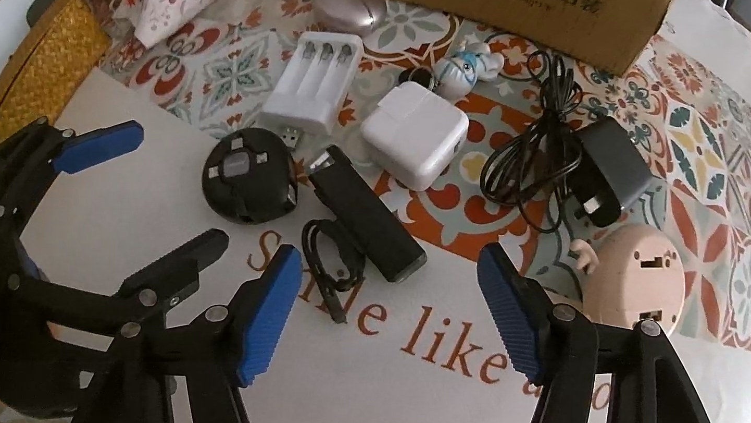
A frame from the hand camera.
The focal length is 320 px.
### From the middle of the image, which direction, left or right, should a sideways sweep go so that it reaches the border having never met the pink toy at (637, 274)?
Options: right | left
left

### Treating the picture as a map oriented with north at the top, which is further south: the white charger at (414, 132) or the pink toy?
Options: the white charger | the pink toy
the pink toy

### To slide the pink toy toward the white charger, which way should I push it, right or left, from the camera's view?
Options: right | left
left

